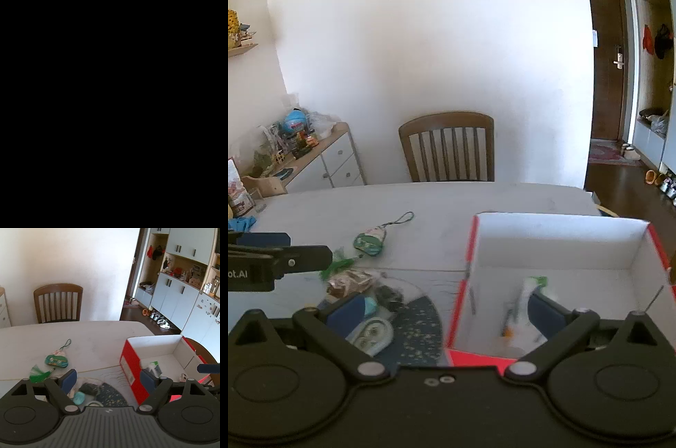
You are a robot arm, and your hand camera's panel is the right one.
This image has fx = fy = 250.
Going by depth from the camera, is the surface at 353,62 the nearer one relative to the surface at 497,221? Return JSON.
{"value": false}
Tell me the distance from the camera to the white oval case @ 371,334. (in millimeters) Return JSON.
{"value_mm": 343}
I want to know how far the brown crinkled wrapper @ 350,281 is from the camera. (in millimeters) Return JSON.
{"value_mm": 392}
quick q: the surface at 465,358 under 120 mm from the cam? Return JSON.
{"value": false}
